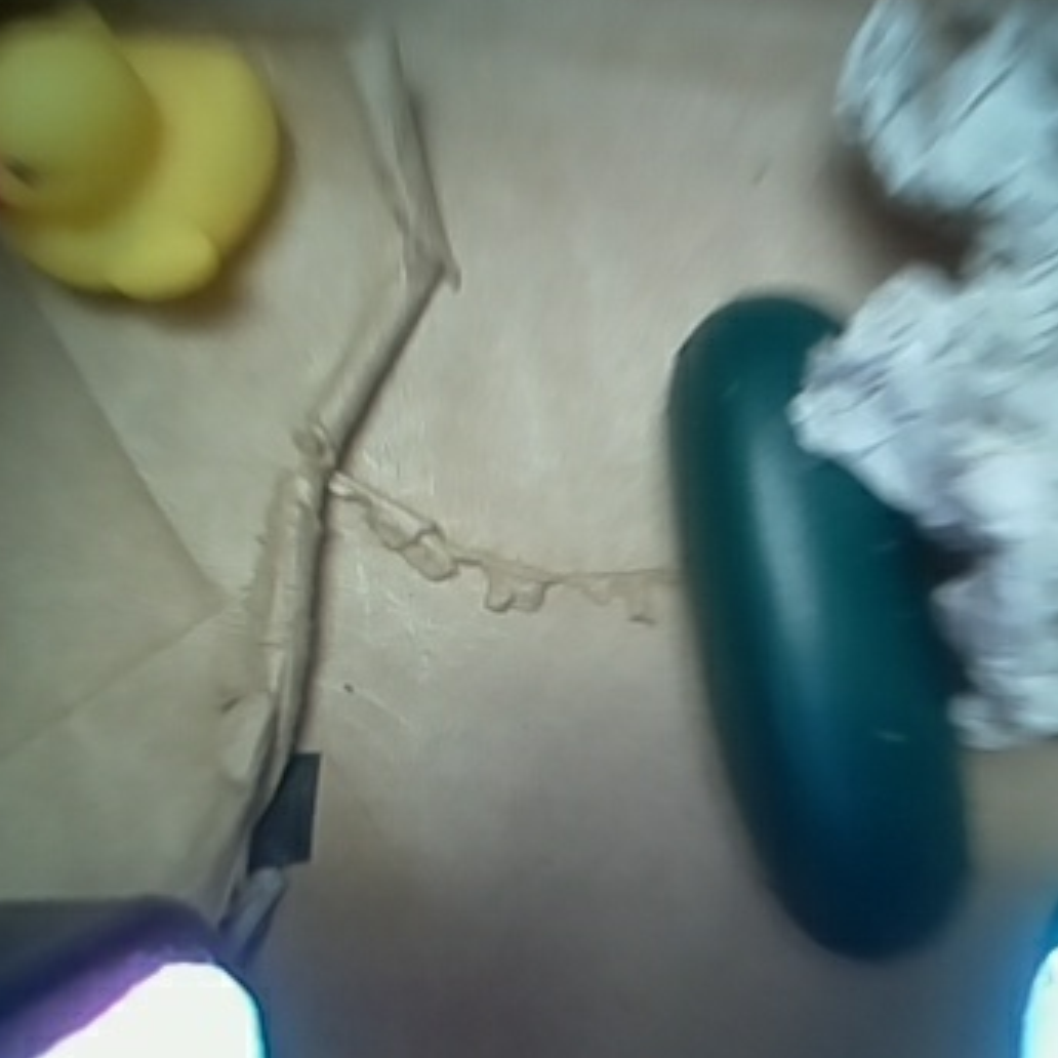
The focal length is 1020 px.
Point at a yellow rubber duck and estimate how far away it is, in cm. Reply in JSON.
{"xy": [124, 149], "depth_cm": 10.6}
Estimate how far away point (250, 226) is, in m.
0.12
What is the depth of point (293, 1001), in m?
0.12
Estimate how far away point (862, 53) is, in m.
0.10
